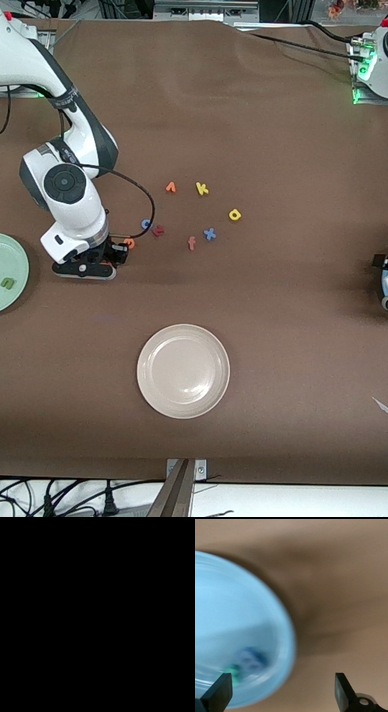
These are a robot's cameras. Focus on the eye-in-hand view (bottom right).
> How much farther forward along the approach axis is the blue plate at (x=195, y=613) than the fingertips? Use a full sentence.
Along where the gripper points, the separation between its tips and the blue plate at (x=195, y=613) is 2.7 cm.
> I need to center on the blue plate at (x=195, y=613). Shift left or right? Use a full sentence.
For alignment with the blue plate at (x=195, y=613), the direction of travel is left.
